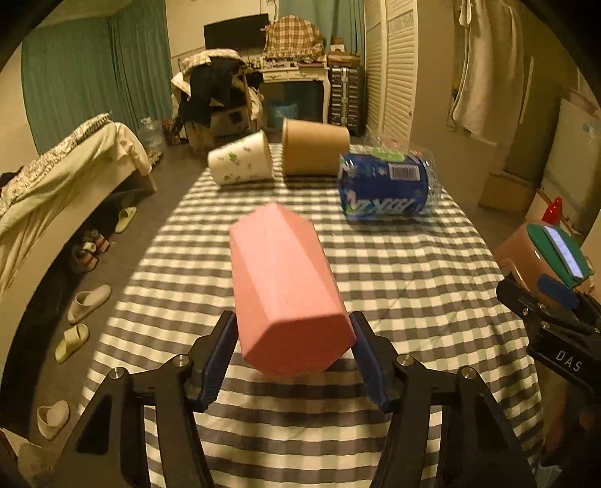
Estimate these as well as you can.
Between the pink cup at (286, 289) and the spot at (202, 328), what's closest to the camera?
Answer: the pink cup at (286, 289)
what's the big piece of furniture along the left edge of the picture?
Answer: it's a bed with light-coloured bedding on it.
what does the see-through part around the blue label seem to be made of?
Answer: clear plastic
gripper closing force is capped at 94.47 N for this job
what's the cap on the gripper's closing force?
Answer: the closing force is capped at 94.47 N.
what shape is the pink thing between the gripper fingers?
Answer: it's a tapered, faceted cup shape with flat angled sides.
